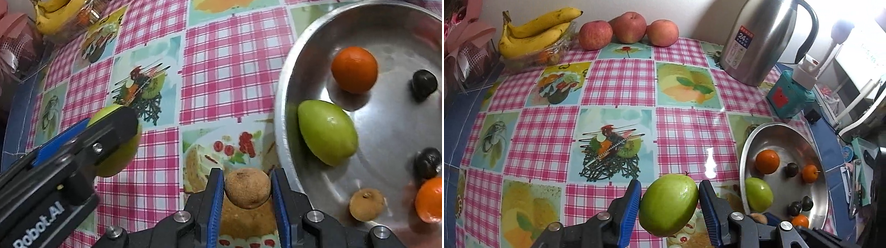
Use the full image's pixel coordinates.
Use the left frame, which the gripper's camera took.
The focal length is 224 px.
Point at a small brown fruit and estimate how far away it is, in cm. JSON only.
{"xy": [248, 187], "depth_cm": 11.4}
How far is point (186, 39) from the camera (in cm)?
25.2
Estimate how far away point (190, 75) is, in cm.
23.1
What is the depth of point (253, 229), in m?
0.167
